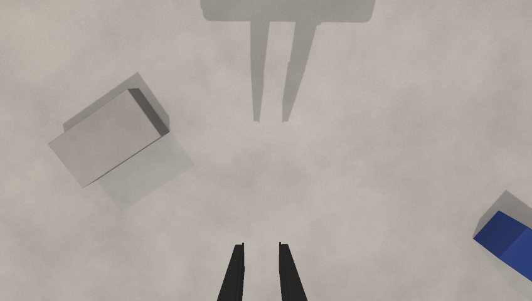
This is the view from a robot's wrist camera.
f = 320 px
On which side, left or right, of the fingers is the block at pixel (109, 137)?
left
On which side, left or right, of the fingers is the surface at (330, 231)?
right
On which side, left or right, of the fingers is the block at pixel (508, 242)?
right
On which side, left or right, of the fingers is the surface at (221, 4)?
left
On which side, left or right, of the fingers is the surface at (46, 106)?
left
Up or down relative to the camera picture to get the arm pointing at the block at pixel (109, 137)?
up
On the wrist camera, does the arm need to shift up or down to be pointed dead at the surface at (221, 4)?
up
